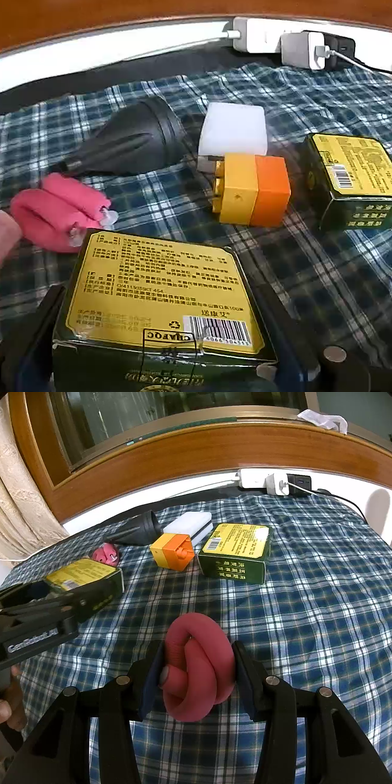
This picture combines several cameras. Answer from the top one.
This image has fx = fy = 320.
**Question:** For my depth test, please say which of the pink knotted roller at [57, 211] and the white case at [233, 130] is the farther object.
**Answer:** the white case

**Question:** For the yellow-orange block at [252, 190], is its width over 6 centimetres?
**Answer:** nope

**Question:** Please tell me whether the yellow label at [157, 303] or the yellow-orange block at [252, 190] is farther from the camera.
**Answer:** the yellow-orange block

